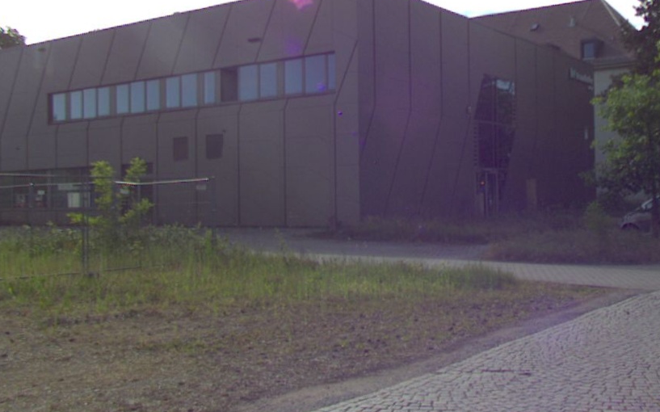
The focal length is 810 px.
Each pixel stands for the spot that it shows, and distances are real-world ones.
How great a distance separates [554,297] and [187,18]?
96.9 ft

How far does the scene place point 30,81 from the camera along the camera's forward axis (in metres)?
45.9

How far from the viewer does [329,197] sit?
33084 mm

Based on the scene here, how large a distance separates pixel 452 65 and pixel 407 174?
22.0 feet

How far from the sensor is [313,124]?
33502mm

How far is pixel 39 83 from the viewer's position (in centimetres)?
4544

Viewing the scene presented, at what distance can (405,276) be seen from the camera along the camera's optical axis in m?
14.5

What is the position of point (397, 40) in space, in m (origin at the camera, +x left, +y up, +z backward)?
(-2.91, 6.93, -34.33)

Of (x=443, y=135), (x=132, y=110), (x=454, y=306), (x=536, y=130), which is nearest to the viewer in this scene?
(x=454, y=306)

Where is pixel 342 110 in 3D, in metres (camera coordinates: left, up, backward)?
(-0.55, 3.77, -32.49)

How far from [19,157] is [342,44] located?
2302 centimetres

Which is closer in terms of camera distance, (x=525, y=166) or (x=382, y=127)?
(x=382, y=127)

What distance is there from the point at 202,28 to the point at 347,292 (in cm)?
2750

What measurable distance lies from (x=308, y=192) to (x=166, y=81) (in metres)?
10.7

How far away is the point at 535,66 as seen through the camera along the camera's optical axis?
45928 mm

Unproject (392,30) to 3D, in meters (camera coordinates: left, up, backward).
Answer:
(-2.67, 7.27, -34.03)

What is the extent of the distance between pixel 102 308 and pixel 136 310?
0.56 metres

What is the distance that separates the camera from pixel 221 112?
36.9 meters

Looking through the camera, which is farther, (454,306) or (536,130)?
(536,130)

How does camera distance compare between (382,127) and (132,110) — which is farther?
(132,110)

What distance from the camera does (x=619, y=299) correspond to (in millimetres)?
11440

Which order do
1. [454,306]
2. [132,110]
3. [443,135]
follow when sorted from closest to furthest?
[454,306]
[443,135]
[132,110]

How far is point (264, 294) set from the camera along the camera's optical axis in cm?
1284
